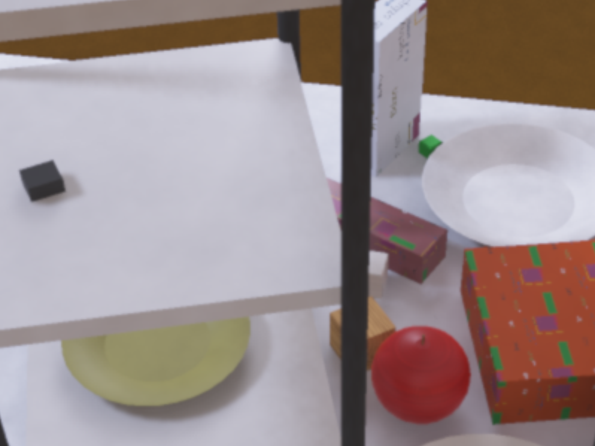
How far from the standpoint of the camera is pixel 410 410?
956 millimetres

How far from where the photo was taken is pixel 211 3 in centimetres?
61.9

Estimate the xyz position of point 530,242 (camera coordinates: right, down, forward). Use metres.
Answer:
(0.221, 0.019, 1.141)

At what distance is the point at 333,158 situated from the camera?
1.256 metres

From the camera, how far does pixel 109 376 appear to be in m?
1.007

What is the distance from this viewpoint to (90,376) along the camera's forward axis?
1.002 metres

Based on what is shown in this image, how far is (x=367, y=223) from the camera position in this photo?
0.730 metres

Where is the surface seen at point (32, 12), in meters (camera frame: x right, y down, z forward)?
(-0.134, -0.106, 0.607)

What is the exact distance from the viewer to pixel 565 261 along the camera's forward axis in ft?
3.458

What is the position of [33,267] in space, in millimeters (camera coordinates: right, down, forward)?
(-176, 30, 794)

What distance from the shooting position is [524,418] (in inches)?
38.91

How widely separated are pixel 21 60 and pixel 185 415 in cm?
59.3

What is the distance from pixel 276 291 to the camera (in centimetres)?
77.1
